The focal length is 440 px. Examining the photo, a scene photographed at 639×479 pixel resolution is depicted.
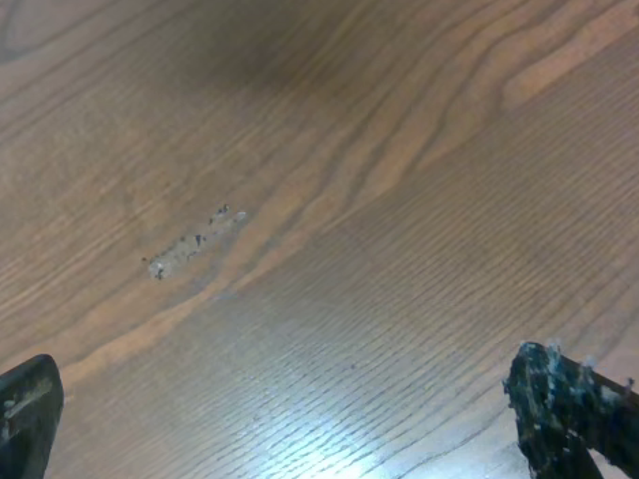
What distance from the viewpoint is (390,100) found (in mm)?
313

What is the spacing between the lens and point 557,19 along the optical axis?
312mm

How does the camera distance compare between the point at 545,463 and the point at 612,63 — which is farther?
the point at 612,63

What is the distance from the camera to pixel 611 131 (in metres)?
0.307

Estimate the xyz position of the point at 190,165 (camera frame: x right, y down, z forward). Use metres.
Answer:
(-0.095, -0.054, 0.315)

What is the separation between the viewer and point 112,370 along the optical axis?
309mm

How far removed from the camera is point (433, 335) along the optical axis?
0.304m

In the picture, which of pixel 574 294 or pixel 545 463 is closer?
pixel 545 463

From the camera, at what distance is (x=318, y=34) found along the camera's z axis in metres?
0.317

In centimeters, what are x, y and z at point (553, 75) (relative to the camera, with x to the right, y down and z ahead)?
(15.6, -11.0, 31.0)

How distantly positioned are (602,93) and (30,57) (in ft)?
1.362

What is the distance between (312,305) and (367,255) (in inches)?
2.01

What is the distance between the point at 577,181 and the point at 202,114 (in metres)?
0.260

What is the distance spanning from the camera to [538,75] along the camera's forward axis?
1.019 ft

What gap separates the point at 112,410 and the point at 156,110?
8.77 inches

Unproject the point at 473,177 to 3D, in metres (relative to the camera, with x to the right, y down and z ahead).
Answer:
(0.103, -0.042, 0.308)

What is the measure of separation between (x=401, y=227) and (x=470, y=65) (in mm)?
121

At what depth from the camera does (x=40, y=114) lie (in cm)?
32.1

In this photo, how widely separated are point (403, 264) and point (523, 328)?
0.087 meters

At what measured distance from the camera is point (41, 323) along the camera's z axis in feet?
1.026
